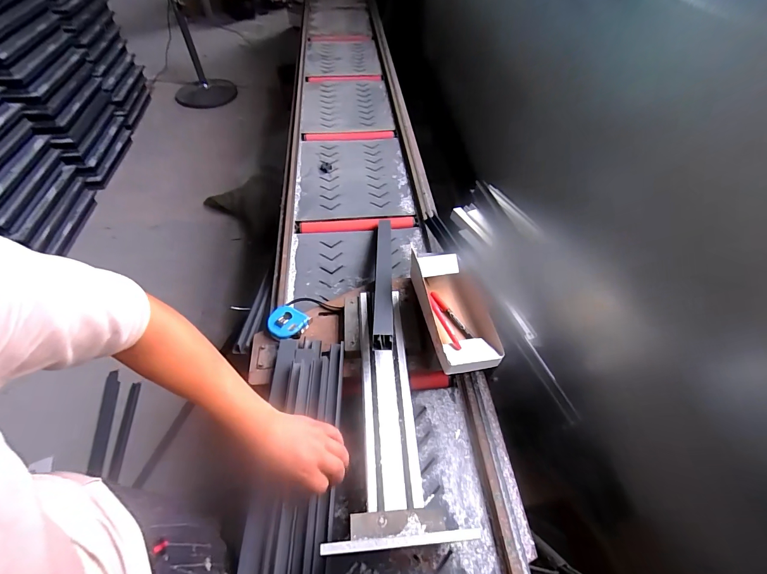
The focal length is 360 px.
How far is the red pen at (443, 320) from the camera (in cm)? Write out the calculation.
Edge pixels: (430, 292), (461, 348)
True size parallel to the image plane ≈ 11.1 cm
Size in pixels = √((461 − 430)² + (348 − 292)²) = 64 px
Distance from the camera = focal length × true size ÷ size in pixels = 360 × 11.1 ÷ 64 = 62.4 cm
